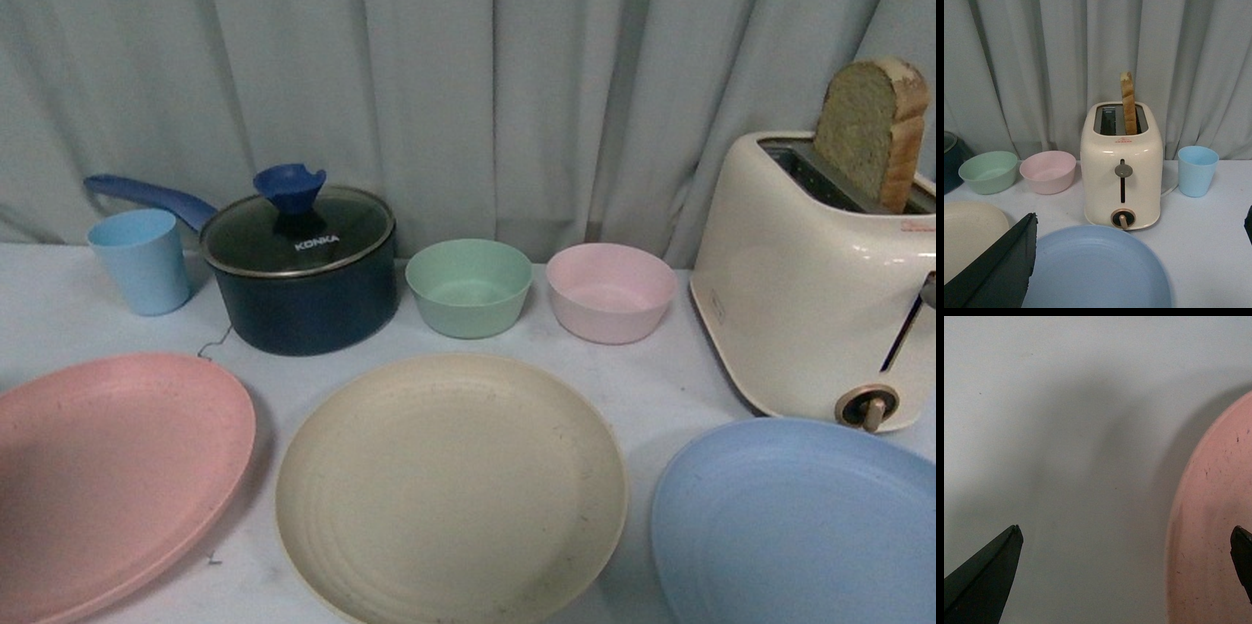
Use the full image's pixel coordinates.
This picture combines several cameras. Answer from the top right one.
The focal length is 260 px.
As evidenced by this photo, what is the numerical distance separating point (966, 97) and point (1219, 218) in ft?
1.83

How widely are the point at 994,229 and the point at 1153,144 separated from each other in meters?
0.30

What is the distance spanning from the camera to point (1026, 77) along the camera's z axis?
1.676 feet

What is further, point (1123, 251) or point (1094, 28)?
point (1094, 28)

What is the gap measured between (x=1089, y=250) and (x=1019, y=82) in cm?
36.0

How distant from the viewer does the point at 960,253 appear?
0.41m

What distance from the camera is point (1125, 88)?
389mm

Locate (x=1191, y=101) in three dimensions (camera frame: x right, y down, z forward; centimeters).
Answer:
(19.5, -11.0, 52.0)

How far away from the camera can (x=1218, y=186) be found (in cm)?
52.4

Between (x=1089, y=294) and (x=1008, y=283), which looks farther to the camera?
(x=1089, y=294)

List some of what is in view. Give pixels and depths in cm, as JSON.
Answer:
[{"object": "cream plate", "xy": [950, 241], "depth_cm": 43.2}, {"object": "light blue plate", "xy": [1097, 269], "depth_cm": 36.5}]

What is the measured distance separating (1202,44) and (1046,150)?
404 mm

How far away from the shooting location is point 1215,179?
54.3cm

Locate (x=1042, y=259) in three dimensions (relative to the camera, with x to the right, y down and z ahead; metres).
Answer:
(-0.082, 0.156, 0.381)

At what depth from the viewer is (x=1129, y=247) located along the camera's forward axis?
38.1 cm

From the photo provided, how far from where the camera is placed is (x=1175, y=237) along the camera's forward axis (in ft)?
1.36

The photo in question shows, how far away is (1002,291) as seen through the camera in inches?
3.06

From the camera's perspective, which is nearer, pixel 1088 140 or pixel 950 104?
pixel 1088 140
